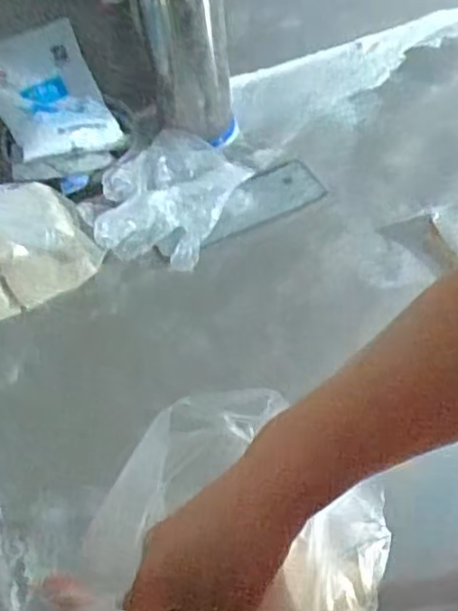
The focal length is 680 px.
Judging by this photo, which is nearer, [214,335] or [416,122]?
[214,335]

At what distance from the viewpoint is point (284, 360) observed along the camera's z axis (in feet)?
1.960

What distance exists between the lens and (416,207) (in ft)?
2.351

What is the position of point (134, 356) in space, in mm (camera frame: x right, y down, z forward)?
(-87, 48, 633)

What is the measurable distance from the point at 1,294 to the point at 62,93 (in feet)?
0.821

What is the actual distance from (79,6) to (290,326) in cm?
39.9

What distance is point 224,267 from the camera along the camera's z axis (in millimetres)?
695

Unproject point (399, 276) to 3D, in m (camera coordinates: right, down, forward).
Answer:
(0.167, -0.028, 0.663)

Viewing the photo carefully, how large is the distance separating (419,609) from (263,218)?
432 millimetres

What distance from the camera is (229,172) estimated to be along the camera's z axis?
0.768 m

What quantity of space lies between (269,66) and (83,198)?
344mm

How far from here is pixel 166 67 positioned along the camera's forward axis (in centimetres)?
80.0

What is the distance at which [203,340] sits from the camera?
0.632 meters

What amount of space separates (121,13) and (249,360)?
0.394 m

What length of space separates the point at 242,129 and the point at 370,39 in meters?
0.229

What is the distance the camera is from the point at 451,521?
1.649ft

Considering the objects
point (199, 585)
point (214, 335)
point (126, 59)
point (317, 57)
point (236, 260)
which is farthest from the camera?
point (317, 57)

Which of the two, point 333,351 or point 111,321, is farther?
point 111,321

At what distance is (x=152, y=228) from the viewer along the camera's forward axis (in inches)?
27.62

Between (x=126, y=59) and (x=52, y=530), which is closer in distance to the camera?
(x=52, y=530)

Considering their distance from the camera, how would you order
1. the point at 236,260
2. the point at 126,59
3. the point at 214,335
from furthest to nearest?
1. the point at 126,59
2. the point at 236,260
3. the point at 214,335

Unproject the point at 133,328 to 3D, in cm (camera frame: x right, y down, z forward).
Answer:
(-8.9, 2.4, 65.3)

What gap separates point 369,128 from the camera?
2.713ft
